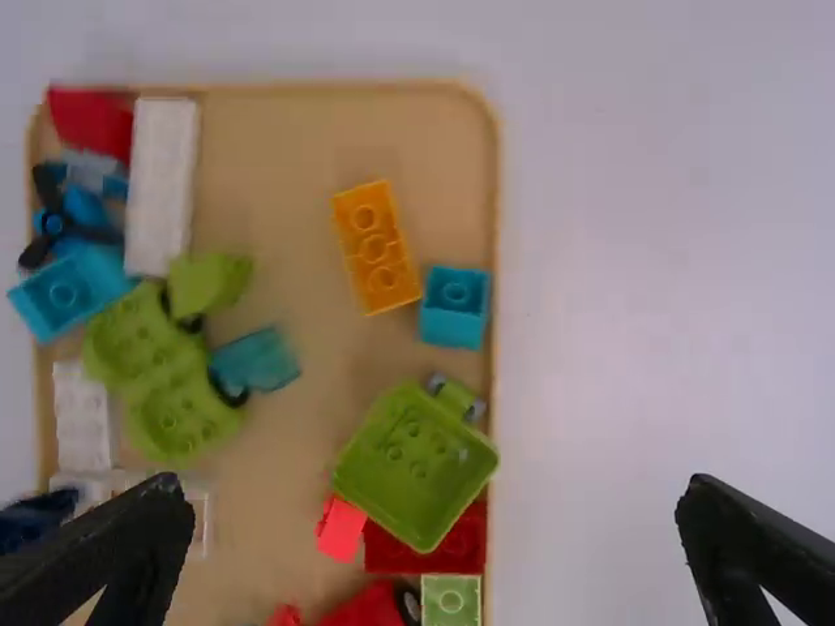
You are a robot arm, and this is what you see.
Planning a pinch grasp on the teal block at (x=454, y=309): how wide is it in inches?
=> 1.3 inches
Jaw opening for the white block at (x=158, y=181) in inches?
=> 1.3 inches
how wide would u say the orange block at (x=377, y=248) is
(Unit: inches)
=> 1.3 inches
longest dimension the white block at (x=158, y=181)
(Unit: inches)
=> 3.8 inches
